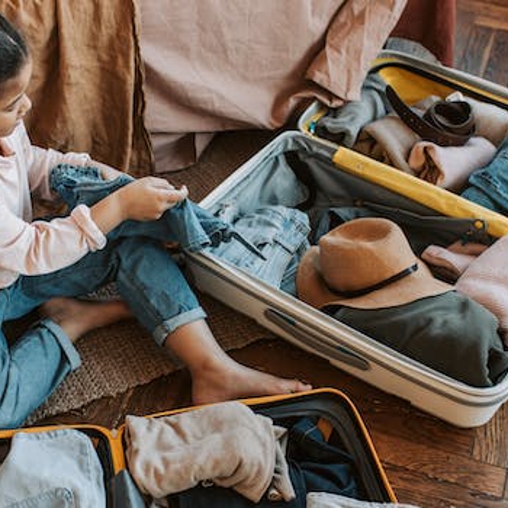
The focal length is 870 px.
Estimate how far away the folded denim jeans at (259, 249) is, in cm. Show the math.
Opposite edges: (219, 215), (310, 246)
Real size ≈ 14.9 cm
Size in the image = sqrt((310 - 219)^2 + (246 - 215)^2) = 96 px
Depth = focal length * real size / size in the image = 870 * 14.9 / 96 = 135.0 cm
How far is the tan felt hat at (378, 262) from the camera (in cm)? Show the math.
Opposite edges: (301, 300), (442, 280)
Real size ≈ 19.9 cm
Size in the image = sqrt((442 - 301)^2 + (300 - 280)^2) = 142 px
Depth = focal length * real size / size in the image = 870 * 19.9 / 142 = 121.9 cm
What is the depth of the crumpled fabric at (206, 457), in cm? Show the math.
Opposite edges: (128, 465), (283, 450)
Real size ≈ 19.2 cm
Size in the image = sqrt((283 - 128)^2 + (465 - 450)^2) = 156 px
Depth = focal length * real size / size in the image = 870 * 19.2 / 156 = 107.1 cm
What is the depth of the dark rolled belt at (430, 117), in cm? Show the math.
Opposite edges: (388, 103), (474, 123)
Real size ≈ 15.3 cm
Size in the image = sqrt((474 - 388)^2 + (123 - 103)^2) = 88 px
Depth = focal length * real size / size in the image = 870 * 15.3 / 88 = 151.3 cm
